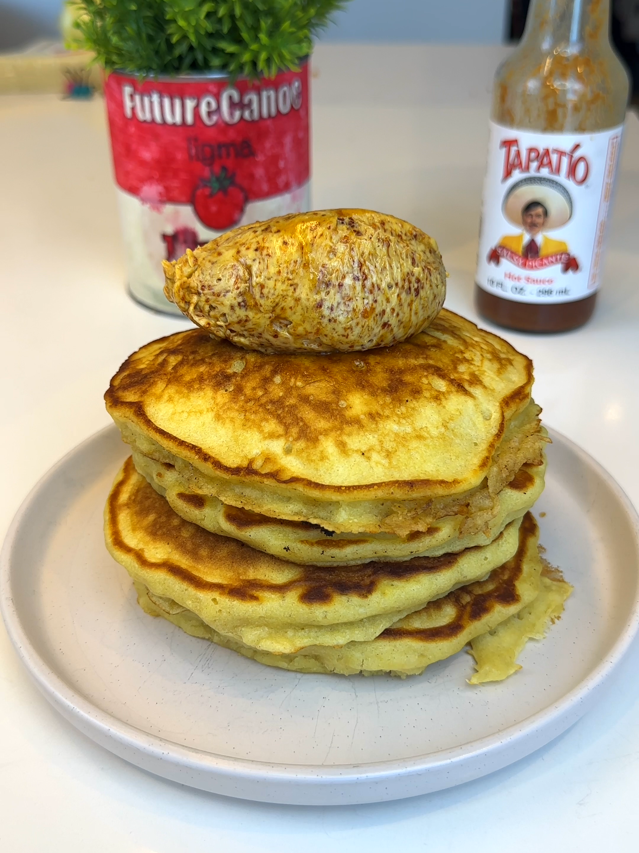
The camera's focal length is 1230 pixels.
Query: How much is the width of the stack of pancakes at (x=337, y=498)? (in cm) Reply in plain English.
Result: About 13 centimetres across.
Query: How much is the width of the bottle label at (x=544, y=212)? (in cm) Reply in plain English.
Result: About 5 centimetres across.
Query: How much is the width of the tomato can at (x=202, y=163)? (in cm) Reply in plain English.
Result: About 9 centimetres across.
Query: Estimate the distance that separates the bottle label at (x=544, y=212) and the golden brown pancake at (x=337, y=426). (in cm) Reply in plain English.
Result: It comes to 22 centimetres.
